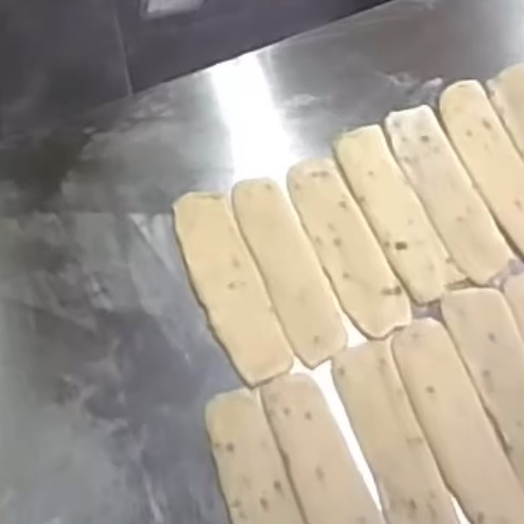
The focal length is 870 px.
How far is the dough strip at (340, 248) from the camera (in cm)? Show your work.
Edges: (298, 164), (390, 332)
Physical size ≈ 18.5 cm
Apparent size = sqrt((390 - 298)^2 + (332 - 164)^2) = 192 px
Depth = focal length * physical size / apparent size = 870 * 18.5 / 192 = 83.8 cm
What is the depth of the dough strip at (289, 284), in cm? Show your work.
Edges: (249, 180), (327, 360)
Physical size ≈ 18.6 cm
Apparent size = sqrt((327 - 249)^2 + (360 - 180)^2) = 196 px
Depth = focal length * physical size / apparent size = 870 * 18.6 / 196 = 82.6 cm
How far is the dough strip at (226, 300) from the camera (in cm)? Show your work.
Edges: (187, 193), (269, 380)
Physical size ≈ 19.3 cm
Apparent size = sqrt((269 - 187)^2 + (380 - 193)^2) = 204 px
Depth = focal length * physical size / apparent size = 870 * 19.3 / 204 = 82.3 cm
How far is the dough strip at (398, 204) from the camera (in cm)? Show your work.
Edges: (351, 133), (441, 297)
Physical size ≈ 18.5 cm
Apparent size = sqrt((441 - 351)^2 + (297 - 133)^2) = 187 px
Depth = focal length * physical size / apparent size = 870 * 18.5 / 187 = 86.1 cm
